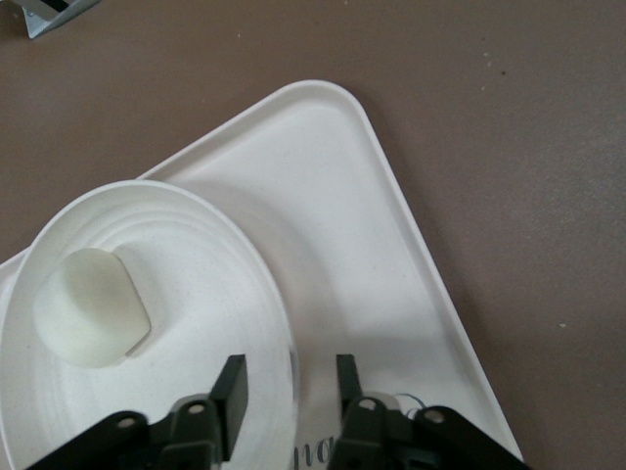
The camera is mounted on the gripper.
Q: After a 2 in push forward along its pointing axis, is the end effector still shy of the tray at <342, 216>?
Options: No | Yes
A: No
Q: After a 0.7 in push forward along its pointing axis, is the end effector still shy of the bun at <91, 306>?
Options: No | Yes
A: Yes
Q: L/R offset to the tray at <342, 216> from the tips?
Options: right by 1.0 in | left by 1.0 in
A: right by 1.0 in
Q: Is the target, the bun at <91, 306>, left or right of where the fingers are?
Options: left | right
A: left
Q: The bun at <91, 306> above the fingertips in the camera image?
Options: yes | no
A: yes
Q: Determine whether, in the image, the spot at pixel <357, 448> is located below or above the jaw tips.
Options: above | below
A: below
